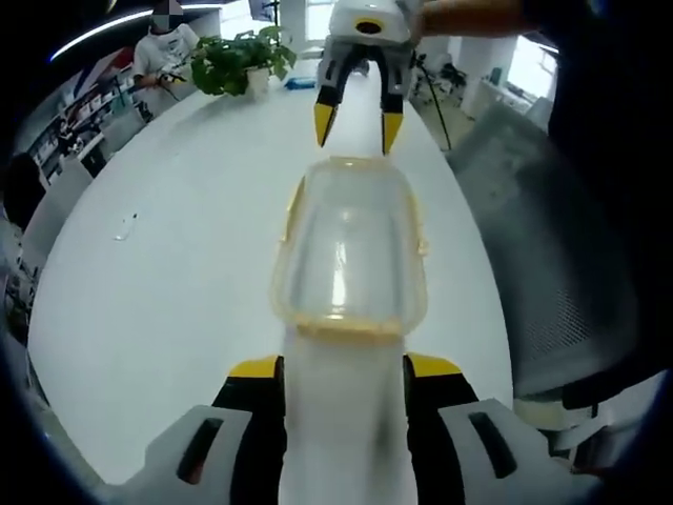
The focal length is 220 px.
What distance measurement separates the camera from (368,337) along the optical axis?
0.199m

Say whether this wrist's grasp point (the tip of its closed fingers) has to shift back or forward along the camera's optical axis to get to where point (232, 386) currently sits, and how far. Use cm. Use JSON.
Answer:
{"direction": "back", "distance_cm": 6.2}

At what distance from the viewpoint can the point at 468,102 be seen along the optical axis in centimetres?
251.5

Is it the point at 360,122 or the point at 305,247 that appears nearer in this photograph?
the point at 305,247

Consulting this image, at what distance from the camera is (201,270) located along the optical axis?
8.95 inches

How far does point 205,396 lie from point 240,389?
0.160 meters

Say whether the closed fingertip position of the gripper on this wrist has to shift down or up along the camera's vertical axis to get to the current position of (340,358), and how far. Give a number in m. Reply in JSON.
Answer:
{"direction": "down", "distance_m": 0.046}

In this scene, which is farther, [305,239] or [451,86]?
[451,86]

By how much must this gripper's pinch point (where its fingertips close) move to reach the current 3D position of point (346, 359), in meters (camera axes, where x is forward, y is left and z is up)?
(0.062, -0.006, -0.047)

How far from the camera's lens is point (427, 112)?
245.7cm

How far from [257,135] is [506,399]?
24.33 inches

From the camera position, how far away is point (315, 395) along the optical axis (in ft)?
0.544

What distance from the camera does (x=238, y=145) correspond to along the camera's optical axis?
391 millimetres

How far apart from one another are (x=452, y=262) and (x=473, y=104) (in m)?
3.703

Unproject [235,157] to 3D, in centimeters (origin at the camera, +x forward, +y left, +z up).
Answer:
(36.5, 20.8, 18.3)

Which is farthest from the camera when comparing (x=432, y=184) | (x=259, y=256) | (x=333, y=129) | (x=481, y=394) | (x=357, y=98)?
(x=357, y=98)

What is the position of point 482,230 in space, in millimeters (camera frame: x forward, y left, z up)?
(319, -232, 35)

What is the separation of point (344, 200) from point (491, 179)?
267mm

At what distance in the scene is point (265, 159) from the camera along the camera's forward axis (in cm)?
35.8

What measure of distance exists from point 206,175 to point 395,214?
33.5 centimetres

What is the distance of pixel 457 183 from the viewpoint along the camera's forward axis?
342mm

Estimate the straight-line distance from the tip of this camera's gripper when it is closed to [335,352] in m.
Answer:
0.077

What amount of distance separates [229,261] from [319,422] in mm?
197

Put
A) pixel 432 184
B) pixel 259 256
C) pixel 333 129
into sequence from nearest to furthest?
pixel 259 256 → pixel 432 184 → pixel 333 129

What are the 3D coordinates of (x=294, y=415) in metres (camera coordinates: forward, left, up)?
(0.153, 0.042, -0.142)

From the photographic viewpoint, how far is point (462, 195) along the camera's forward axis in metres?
0.325

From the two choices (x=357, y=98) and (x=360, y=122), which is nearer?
(x=360, y=122)
